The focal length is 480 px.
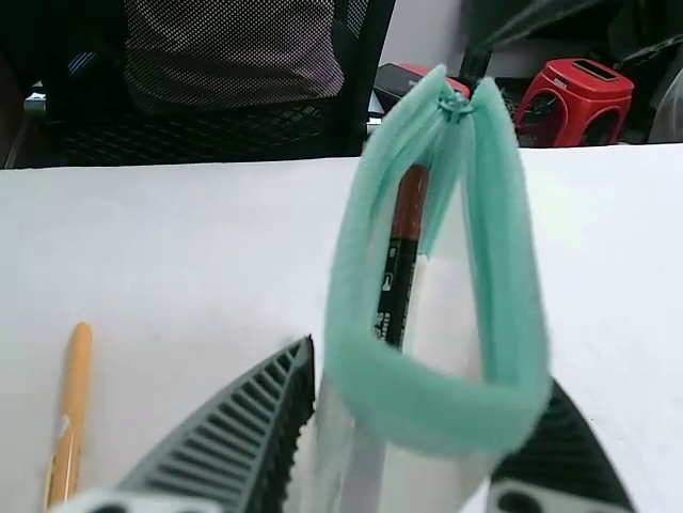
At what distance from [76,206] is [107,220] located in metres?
0.035

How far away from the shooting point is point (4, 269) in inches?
13.84

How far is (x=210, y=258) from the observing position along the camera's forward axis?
365mm

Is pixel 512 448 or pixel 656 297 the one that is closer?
pixel 512 448

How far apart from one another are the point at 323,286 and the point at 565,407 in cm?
26.1

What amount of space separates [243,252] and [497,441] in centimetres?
30.6

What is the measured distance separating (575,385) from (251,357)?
0.661 feet

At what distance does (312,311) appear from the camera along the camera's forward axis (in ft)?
1.092

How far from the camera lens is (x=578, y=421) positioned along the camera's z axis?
0.092m

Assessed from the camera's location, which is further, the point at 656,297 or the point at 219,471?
the point at 656,297

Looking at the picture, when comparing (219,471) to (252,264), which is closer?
(219,471)

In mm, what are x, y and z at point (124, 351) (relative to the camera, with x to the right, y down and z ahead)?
(-138, 59, 305)

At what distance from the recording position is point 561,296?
34.8 centimetres

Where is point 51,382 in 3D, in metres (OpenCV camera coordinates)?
(-0.174, 0.074, 0.289)

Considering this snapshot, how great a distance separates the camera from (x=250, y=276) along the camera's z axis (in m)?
0.354

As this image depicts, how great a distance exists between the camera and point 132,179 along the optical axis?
1.416ft

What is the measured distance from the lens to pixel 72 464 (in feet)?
0.823

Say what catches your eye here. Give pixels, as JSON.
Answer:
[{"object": "pouch", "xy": [438, 401]}]
